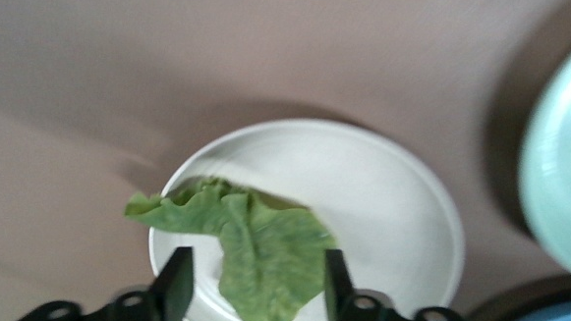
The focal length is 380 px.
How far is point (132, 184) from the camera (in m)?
0.26
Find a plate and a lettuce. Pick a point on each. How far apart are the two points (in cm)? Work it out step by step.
Plate: at (387, 209), depth ≈ 24.0 cm
Lettuce: at (259, 248), depth ≈ 24.7 cm
Offset in the image plane ≈ 8.5 cm
Depth offset = 24.7 - 24.0 = 0.7 cm
Distance = √(offset in the image plane² + depth offset²) = √(8.5² + 0.7²) = 8.5 cm
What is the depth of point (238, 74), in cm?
22.3
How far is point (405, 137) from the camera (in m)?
0.23
